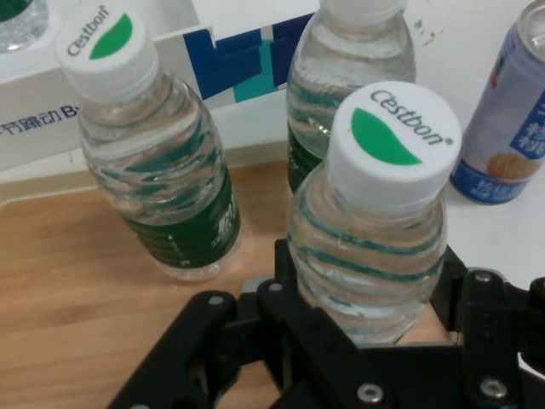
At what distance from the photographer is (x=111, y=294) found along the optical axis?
350mm

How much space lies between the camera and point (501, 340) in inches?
4.29

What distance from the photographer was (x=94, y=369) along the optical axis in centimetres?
32.7

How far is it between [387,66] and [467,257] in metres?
0.173

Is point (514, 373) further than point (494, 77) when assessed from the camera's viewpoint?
No

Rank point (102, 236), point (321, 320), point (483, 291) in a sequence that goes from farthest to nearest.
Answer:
point (102, 236) → point (483, 291) → point (321, 320)

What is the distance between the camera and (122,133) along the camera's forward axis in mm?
209

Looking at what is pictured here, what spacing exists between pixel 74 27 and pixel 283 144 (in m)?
0.221

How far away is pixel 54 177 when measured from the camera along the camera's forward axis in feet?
1.253

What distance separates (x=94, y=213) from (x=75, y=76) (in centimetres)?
21.2

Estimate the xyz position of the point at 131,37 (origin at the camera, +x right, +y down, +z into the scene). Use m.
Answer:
(-0.050, -0.059, 0.185)

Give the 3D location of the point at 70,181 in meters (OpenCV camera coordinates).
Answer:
(-0.151, -0.016, 0.386)

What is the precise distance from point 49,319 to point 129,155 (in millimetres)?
183

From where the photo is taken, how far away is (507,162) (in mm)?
323

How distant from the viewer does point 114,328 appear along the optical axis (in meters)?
0.339

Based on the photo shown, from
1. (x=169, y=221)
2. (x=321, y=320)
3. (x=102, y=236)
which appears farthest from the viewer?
(x=102, y=236)

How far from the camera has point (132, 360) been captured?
329mm

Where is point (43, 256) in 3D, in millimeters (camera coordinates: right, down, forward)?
(-161, 37, 365)

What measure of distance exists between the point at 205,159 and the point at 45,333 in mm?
185

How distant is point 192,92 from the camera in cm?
23.4

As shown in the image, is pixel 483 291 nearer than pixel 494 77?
Yes

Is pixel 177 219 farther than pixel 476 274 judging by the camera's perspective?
Yes

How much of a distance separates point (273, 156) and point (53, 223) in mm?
169
